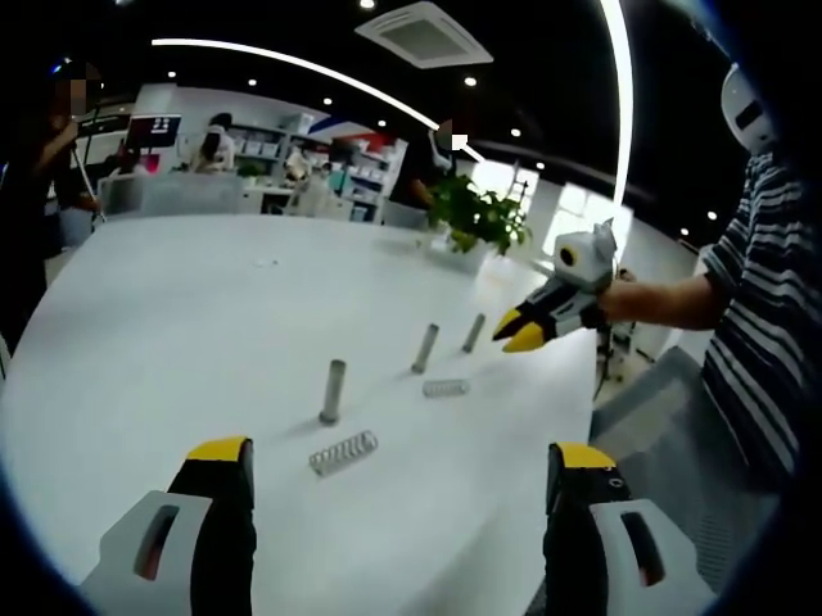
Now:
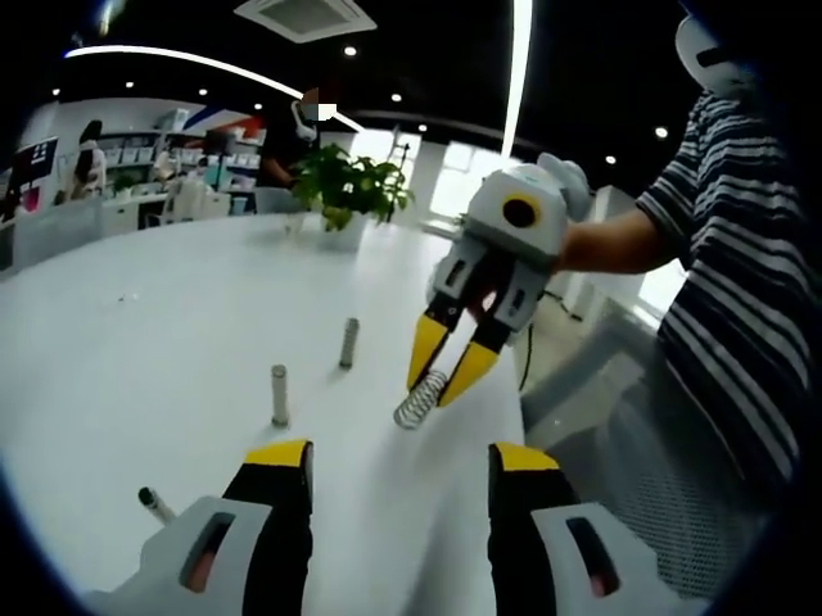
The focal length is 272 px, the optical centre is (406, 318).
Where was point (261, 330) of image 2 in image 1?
[402, 314]
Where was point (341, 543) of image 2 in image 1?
[446, 456]
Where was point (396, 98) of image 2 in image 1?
[515, 132]
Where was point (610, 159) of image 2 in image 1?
[712, 215]
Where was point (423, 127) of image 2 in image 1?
[541, 165]
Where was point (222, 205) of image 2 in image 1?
[345, 211]
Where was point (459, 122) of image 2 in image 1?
[574, 163]
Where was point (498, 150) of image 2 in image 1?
[611, 197]
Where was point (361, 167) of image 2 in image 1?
[488, 200]
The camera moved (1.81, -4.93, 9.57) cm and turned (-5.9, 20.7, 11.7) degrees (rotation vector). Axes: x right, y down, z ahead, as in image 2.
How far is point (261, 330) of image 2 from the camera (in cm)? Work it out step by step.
In image 1: (402, 314)
Lens distortion: too large to triangulate
Depth by eye ~ 31.5 cm
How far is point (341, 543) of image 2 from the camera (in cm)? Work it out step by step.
In image 1: (446, 456)
Lens distortion: too large to triangulate
Depth by eye ~ 12.5 cm
